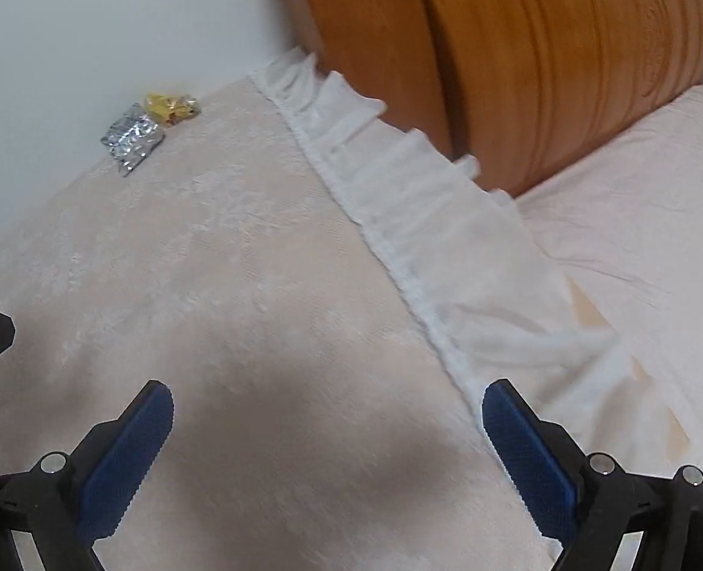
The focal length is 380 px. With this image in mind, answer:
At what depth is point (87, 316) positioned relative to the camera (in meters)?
0.27

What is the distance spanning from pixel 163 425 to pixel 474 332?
15.9cm

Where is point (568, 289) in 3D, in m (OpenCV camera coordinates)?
(0.120, 0.003, 0.184)

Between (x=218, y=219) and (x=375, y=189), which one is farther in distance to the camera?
(x=218, y=219)

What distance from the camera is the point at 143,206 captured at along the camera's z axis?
32.6 centimetres

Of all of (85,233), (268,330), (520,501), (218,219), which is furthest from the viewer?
(85,233)

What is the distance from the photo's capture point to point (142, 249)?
0.965ft

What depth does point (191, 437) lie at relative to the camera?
19.9cm

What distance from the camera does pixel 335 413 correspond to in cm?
19.4

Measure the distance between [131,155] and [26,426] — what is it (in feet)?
1.06

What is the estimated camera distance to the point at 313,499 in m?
0.17

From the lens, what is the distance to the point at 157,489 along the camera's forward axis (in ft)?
0.60

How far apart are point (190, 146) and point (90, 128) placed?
0.630 feet

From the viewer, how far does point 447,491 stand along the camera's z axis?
6.36 inches

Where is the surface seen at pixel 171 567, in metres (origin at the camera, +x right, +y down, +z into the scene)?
(-0.101, 0.166, 0.156)

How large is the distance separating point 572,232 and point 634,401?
51.3 cm
